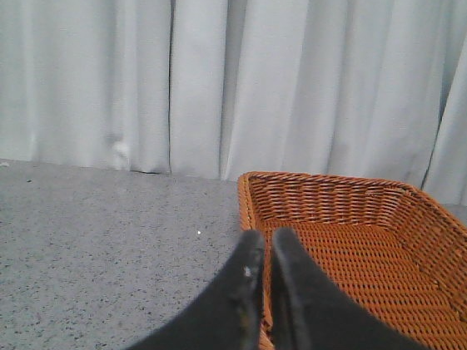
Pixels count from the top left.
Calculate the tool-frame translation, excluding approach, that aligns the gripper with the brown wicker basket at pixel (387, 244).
Move 15.1 centimetres right and 19.7 centimetres down.
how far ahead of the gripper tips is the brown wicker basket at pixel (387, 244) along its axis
That'd be 33.2 centimetres.
